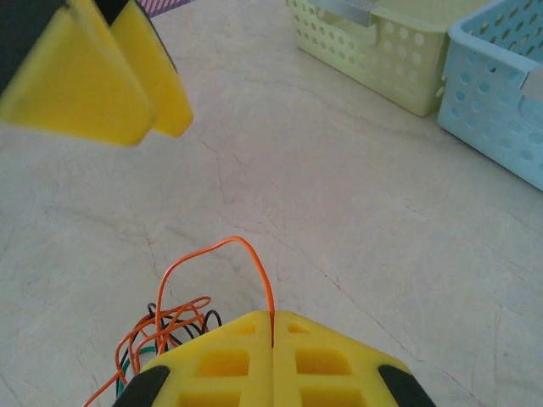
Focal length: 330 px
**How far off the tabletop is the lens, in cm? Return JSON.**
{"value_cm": 20.7}

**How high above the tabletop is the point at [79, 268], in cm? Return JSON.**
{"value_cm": 0.0}

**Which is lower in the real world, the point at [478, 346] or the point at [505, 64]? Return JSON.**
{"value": "point at [478, 346]"}

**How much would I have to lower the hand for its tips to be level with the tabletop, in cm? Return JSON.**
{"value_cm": 11.3}

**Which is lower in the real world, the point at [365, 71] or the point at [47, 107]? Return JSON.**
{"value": "point at [365, 71]"}

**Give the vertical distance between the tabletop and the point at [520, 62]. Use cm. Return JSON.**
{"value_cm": 8.5}

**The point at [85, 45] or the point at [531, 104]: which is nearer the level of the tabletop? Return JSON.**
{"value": "point at [531, 104]"}

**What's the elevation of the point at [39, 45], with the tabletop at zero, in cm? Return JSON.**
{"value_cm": 17.6}

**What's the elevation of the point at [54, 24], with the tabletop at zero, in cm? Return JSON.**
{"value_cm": 17.9}

